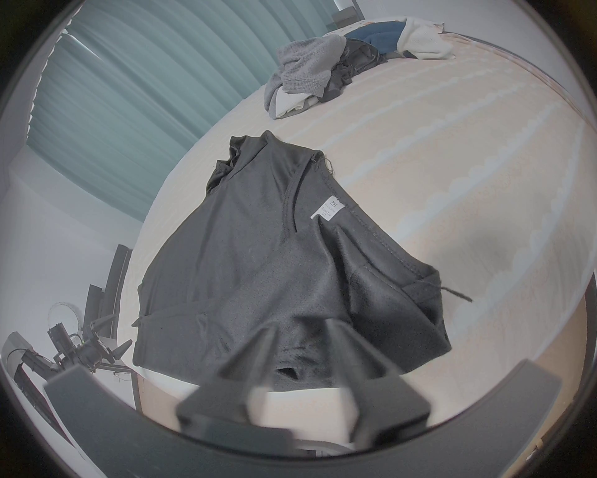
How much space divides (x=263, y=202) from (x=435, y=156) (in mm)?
205

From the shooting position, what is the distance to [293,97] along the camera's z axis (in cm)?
25.8

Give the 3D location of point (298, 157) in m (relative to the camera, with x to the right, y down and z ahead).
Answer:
(0.001, -0.108, 0.201)

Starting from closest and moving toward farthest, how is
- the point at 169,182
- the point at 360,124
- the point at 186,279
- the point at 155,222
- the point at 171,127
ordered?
the point at 360,124, the point at 186,279, the point at 155,222, the point at 169,182, the point at 171,127

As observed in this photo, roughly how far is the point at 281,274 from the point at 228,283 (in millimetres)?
82

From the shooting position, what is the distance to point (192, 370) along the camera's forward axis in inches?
5.94

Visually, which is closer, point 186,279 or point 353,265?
point 353,265

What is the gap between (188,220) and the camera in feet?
1.10

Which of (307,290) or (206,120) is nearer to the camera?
(307,290)

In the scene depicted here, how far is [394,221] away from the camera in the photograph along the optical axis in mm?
119

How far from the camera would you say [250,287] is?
148 mm

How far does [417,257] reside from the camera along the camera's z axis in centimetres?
10.0

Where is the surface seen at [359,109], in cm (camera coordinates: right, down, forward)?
(9.6, -20.1, 20.0)

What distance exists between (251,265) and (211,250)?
3.94 inches

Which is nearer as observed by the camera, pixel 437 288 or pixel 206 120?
pixel 437 288

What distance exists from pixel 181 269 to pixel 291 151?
282mm

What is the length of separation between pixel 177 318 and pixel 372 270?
0.942ft

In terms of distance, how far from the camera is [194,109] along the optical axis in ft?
3.35

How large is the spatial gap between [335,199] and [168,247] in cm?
42.9

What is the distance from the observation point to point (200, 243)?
0.839 ft

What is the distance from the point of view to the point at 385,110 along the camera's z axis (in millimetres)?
173

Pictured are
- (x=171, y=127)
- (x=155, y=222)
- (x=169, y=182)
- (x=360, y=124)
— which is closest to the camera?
(x=360, y=124)

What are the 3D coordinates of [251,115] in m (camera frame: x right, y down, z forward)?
(-0.168, -0.445, 0.482)
